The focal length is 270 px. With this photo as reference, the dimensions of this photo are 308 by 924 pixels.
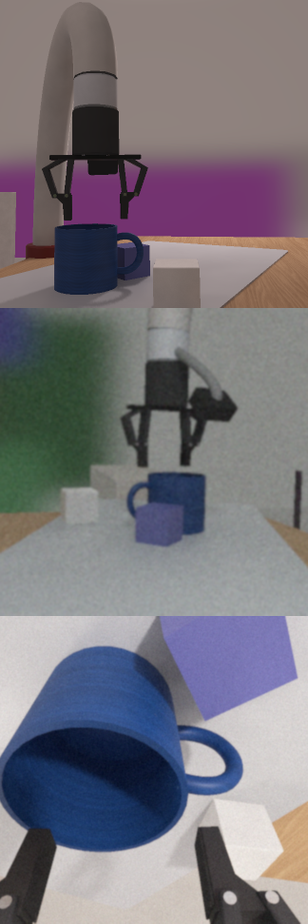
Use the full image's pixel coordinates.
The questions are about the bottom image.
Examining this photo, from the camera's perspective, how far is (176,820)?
0.138 meters

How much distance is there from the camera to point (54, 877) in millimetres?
336

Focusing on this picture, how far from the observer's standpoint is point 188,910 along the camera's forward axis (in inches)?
95.73

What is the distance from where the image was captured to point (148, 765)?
19.2 cm

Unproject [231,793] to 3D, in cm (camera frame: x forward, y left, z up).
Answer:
(24.5, -6.9, -2.1)

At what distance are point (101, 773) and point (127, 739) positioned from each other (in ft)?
0.103

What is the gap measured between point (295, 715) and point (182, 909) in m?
2.564

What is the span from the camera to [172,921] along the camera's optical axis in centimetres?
259.5

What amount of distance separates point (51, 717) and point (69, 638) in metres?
0.077

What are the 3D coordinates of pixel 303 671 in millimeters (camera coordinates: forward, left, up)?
(173, -94, 62)

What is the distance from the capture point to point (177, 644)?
115mm

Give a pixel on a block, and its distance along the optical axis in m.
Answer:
[229,658], 0.120 m

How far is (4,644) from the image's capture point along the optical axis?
15.6 centimetres

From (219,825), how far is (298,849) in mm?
147

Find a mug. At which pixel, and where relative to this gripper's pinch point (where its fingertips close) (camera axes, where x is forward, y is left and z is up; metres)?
(103, 766), offset (0.077, 0.024, 0.034)

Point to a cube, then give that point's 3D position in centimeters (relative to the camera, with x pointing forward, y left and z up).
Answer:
(245,836), at (22.3, -7.4, -5.4)

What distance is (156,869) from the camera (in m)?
0.331
